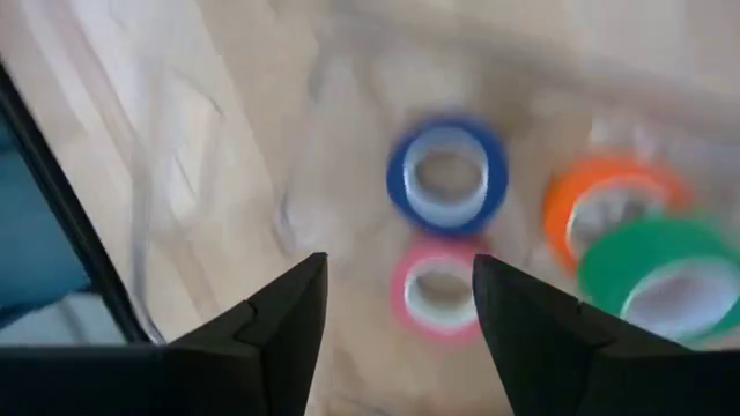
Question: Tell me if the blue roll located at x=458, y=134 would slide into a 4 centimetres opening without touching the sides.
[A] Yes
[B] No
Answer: [B] No

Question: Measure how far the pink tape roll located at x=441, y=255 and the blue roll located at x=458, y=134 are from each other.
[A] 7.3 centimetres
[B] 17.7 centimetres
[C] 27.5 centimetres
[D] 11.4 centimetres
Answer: [A] 7.3 centimetres

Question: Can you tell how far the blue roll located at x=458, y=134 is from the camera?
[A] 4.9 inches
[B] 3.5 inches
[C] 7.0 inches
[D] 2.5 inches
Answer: [C] 7.0 inches

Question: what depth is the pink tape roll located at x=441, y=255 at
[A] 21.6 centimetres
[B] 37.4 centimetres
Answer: [A] 21.6 centimetres

